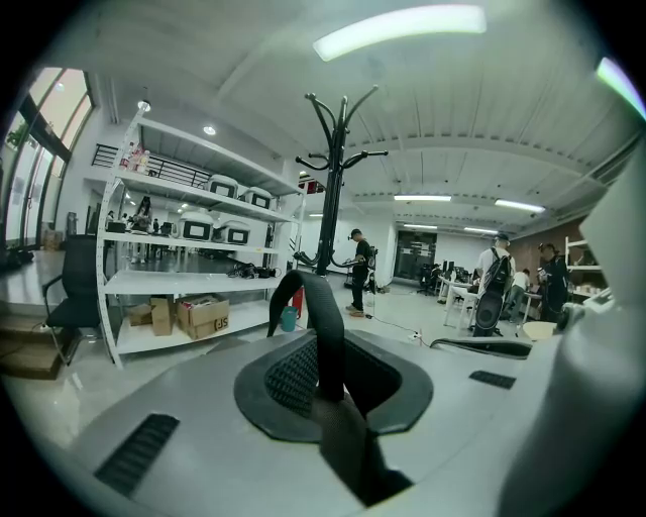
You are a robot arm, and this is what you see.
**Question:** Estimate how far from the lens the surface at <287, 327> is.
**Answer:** 1.76 meters

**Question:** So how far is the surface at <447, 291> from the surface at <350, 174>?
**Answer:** 4.30 meters

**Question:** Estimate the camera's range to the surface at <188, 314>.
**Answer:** 0.88 meters

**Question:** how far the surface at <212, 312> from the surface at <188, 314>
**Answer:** 0.22 meters

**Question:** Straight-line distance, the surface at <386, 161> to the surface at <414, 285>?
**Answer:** 4.58 meters

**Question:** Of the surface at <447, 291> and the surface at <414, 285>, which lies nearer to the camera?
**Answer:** The surface at <447, 291>

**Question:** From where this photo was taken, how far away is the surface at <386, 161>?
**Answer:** 2.33 meters

